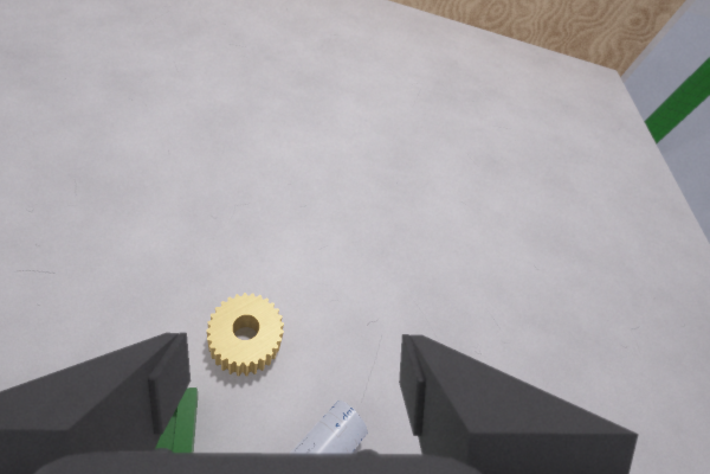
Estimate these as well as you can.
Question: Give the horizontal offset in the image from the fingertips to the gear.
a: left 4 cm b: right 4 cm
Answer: a

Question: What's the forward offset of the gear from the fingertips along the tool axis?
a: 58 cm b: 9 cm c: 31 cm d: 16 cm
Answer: b

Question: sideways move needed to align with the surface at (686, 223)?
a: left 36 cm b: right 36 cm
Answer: b

